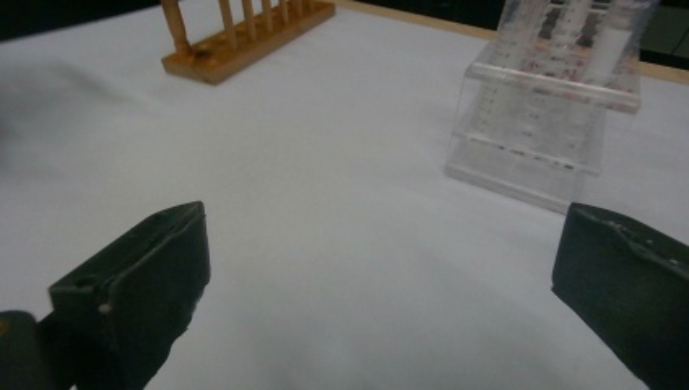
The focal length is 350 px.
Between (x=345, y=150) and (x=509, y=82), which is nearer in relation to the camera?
(x=509, y=82)

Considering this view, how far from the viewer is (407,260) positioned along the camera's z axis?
184 mm

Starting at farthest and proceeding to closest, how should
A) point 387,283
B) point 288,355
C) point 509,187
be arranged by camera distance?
point 509,187 → point 387,283 → point 288,355

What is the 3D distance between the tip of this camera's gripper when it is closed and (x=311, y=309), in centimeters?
7.3

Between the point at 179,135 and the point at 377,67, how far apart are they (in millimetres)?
202

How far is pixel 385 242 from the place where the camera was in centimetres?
19.3

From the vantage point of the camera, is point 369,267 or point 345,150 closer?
point 369,267

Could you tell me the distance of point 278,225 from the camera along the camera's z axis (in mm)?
204

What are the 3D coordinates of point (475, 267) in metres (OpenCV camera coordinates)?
(0.067, 0.037, 0.180)

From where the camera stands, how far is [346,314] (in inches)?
6.36

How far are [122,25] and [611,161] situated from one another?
57.4 cm

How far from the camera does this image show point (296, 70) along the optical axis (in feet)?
1.177

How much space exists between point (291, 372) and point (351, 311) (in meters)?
0.037

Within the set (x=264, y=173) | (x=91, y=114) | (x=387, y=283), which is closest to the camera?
(x=387, y=283)

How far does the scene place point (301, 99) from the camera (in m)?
0.314

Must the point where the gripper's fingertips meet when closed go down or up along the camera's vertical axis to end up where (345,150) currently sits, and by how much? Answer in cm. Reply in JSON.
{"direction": "up", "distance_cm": 3.9}

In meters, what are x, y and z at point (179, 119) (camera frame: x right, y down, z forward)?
(-0.136, -0.062, 0.292)

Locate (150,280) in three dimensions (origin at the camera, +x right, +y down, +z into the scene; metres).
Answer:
(-0.035, 0.015, 0.063)

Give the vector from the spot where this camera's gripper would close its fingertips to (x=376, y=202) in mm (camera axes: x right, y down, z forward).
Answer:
(11, -2, 104)

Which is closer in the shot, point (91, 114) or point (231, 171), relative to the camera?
point (231, 171)

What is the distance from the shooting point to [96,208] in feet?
0.704

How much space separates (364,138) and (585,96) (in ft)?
0.464

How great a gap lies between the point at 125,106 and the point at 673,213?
40.9 centimetres

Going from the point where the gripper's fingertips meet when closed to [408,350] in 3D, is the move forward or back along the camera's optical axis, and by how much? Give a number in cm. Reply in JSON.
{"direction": "forward", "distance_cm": 3.7}

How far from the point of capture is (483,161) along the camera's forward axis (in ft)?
0.715

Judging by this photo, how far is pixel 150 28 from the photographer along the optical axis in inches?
18.15

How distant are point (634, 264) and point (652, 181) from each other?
0.216 meters
